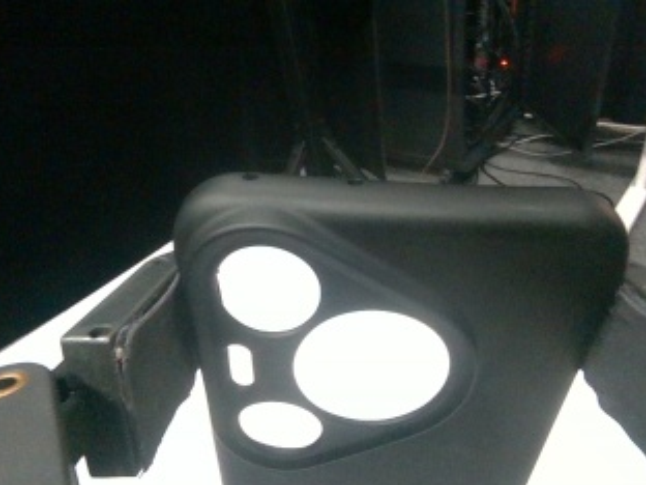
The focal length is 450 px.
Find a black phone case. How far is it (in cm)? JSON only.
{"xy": [489, 262], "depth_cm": 7.5}
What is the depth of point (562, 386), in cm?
8.6
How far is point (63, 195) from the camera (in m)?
1.069
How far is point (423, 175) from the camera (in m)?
1.779
